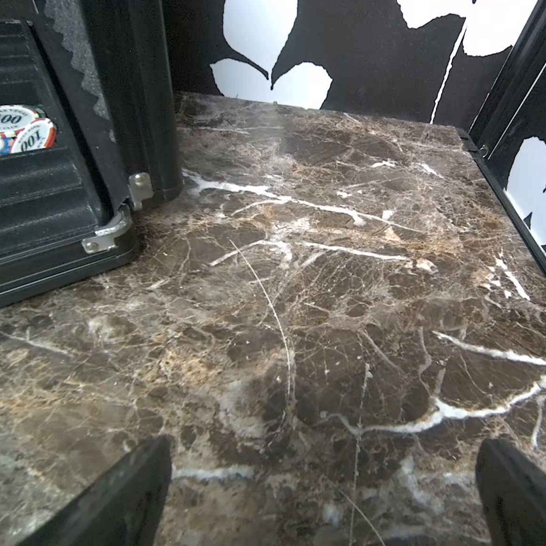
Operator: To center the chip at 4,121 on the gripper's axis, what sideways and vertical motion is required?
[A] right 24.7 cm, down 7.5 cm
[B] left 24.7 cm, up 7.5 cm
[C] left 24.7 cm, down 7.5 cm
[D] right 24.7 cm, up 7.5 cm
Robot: [B]
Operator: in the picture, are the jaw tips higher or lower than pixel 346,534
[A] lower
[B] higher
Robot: [B]
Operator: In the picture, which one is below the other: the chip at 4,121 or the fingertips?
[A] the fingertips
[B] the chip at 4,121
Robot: [A]
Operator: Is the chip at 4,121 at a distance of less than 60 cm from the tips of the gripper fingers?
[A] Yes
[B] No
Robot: [A]
